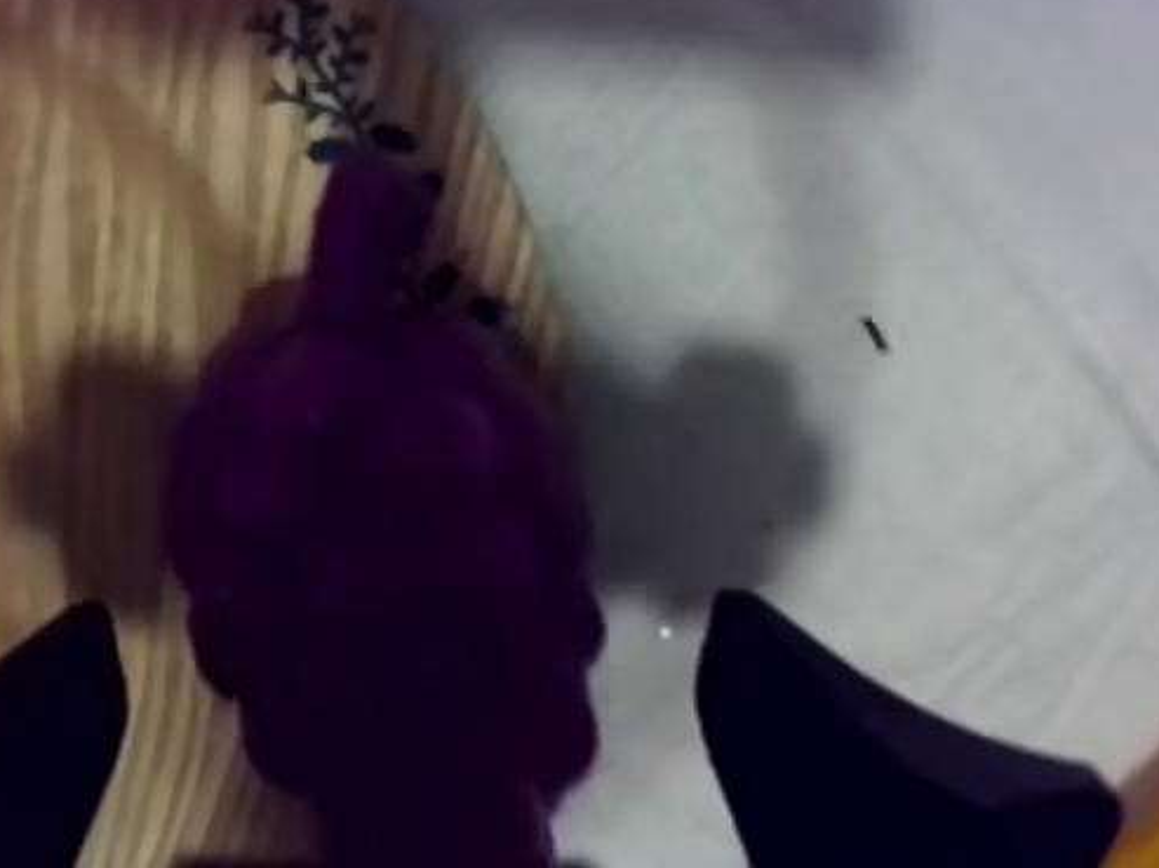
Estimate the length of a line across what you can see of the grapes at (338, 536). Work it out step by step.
Real size ~ 5.5 cm
Opposite edges: (179, 576), (576, 477)
Size in pixels = sqrt((576 - 179)**2 + (576 - 477)**2) = 409 px
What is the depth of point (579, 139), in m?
0.15
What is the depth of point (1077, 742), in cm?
18.4
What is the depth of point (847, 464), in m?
0.17
